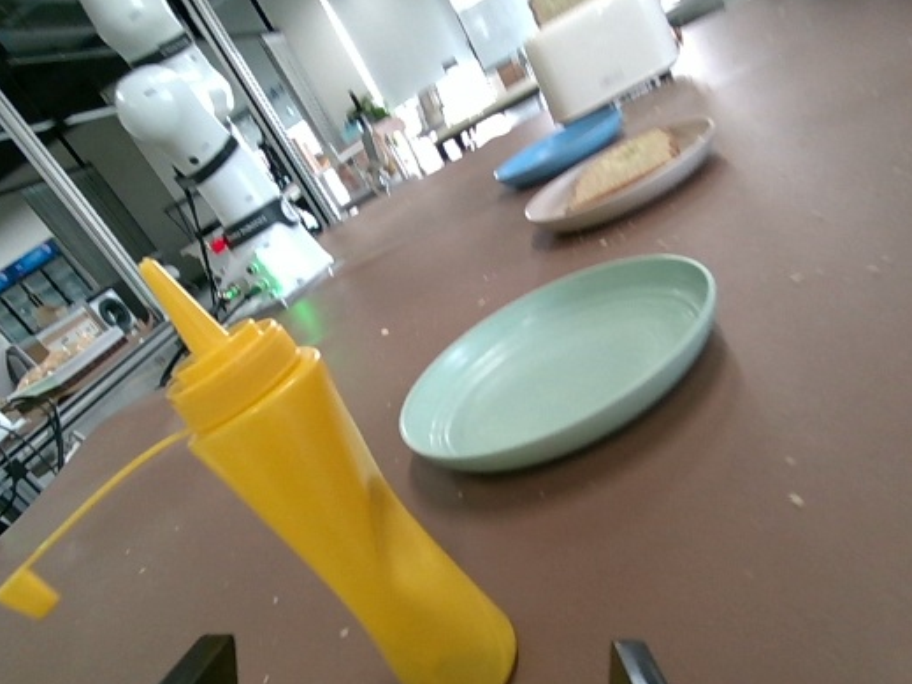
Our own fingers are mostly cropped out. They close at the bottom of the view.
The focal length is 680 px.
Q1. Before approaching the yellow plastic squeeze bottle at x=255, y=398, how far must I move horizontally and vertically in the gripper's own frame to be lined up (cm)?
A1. 4.8 centimetres left, 6.0 centimetres up

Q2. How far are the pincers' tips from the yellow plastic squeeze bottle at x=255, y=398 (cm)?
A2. 8.1 centimetres

